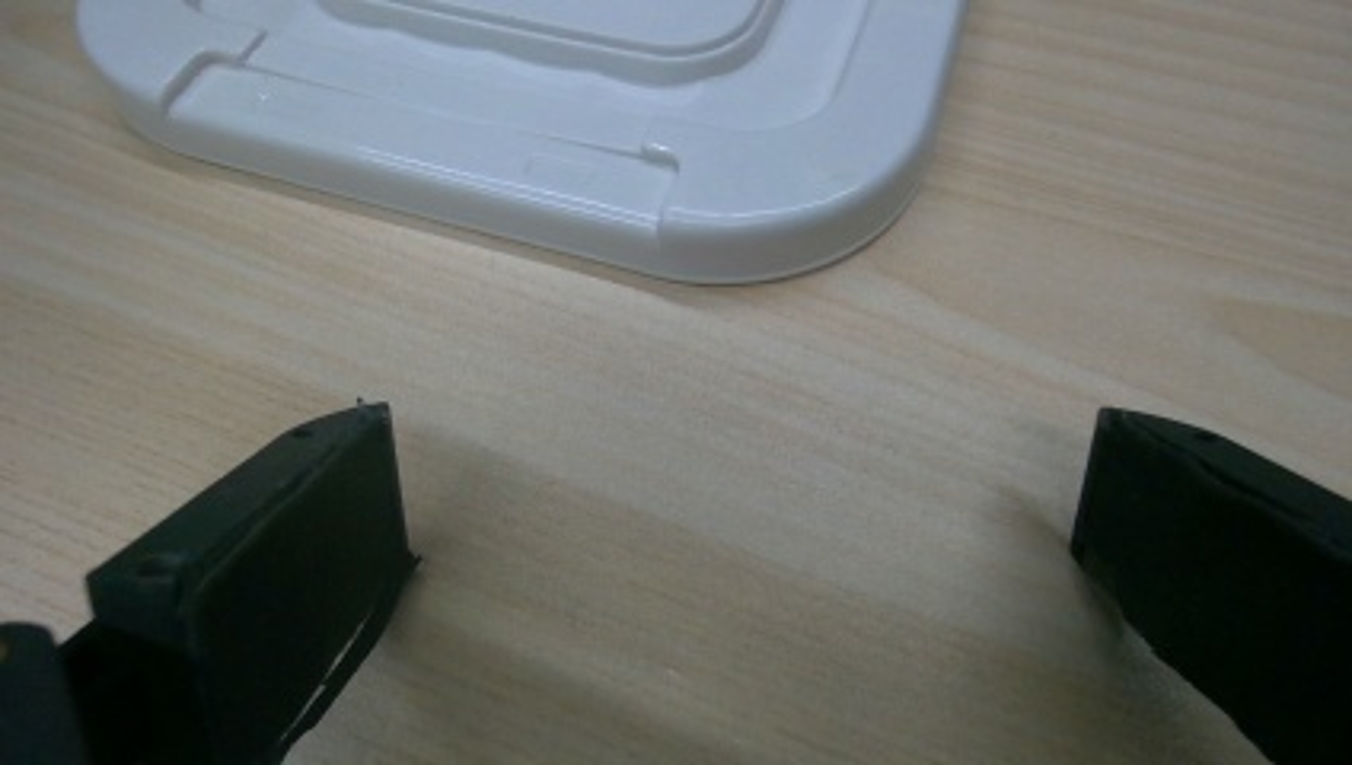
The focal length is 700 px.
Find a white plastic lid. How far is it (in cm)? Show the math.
Location: (674, 138)
Edges: (161, 141), (929, 141)
Size in pixels = 929 - 161 = 768 px
Real size: about 13.9 cm
Depth = focal length * real size / size in pixels = 700 * 13.9 / 768 = 12.7 cm
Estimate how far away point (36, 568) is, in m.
0.10
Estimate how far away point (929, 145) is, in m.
0.12
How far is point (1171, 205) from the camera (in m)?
0.12
